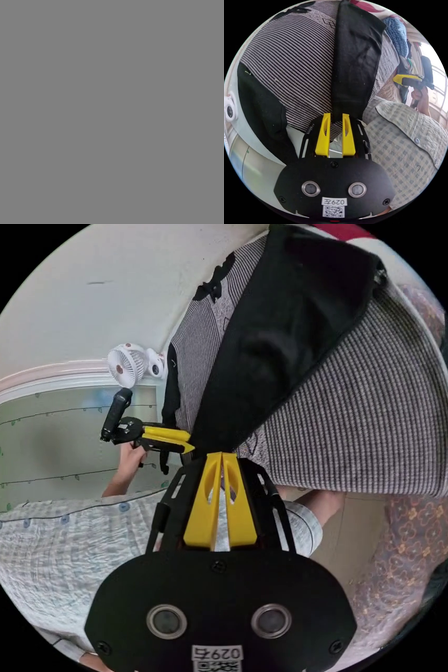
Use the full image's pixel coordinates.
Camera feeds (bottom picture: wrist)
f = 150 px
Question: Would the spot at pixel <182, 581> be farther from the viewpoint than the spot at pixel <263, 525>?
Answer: no

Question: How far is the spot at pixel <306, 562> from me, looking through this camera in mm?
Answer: roughly 41 millimetres

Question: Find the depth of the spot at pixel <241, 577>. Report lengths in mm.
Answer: roughly 39 millimetres

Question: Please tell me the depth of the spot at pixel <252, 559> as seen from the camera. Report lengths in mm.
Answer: roughly 45 millimetres

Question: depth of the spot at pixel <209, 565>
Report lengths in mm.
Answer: roughly 43 millimetres

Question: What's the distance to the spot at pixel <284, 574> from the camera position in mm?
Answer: roughly 39 millimetres

